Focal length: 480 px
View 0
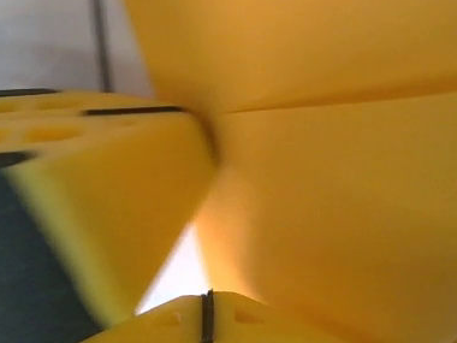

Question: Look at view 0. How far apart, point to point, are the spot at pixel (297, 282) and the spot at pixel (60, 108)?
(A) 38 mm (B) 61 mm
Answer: B

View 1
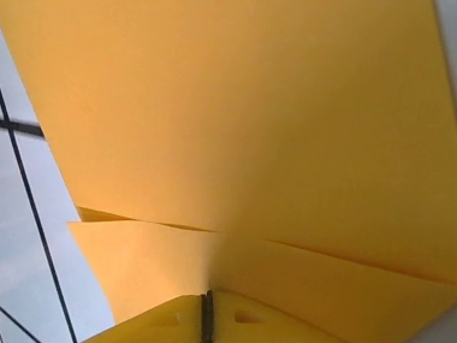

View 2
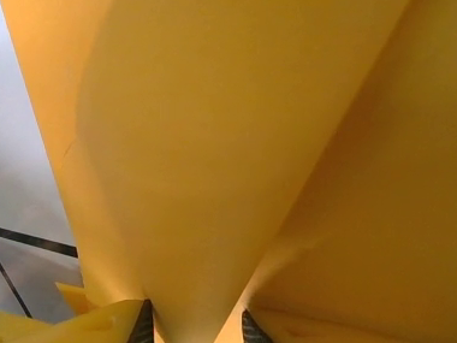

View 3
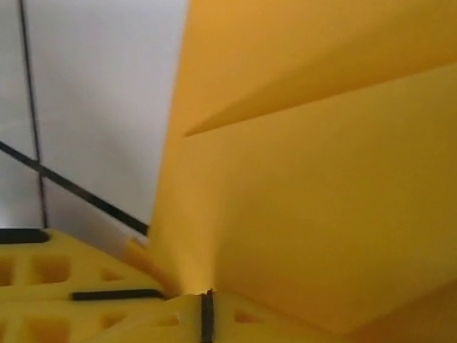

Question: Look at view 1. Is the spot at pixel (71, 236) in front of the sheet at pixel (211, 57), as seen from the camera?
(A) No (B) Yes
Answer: A

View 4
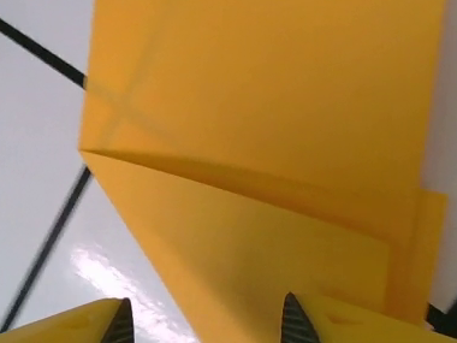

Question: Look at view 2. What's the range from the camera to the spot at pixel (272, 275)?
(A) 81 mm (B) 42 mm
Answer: A

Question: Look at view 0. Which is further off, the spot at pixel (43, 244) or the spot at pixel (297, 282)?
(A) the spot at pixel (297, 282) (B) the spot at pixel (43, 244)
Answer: A

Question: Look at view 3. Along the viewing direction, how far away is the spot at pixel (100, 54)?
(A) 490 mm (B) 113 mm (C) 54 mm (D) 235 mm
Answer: B

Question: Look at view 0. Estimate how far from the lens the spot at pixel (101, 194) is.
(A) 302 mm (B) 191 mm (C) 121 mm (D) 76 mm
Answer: D

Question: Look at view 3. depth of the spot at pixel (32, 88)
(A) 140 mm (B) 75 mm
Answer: A

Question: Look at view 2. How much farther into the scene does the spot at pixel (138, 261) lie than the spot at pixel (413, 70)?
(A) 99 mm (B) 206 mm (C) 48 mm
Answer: C

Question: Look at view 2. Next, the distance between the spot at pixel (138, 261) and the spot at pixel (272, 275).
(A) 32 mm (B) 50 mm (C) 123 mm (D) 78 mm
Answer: A

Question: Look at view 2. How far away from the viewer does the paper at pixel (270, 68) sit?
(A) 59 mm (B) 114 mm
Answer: A

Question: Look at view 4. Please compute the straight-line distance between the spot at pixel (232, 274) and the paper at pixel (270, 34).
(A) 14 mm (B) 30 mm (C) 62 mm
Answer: C

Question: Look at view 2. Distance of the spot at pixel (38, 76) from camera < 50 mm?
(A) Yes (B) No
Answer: B

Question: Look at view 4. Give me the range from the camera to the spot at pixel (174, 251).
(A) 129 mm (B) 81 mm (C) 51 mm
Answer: A

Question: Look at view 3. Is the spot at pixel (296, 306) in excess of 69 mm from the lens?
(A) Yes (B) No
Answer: A

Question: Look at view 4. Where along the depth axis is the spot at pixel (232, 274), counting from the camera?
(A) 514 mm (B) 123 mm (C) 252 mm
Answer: B

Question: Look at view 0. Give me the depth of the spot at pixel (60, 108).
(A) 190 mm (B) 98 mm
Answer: B

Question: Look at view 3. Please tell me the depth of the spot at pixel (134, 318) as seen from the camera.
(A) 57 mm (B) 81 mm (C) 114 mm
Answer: B

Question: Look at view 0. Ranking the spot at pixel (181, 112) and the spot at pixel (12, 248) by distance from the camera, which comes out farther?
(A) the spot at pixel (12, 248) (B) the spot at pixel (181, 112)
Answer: B

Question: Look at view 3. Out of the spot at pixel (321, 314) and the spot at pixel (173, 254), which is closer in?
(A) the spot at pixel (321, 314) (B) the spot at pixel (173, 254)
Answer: A

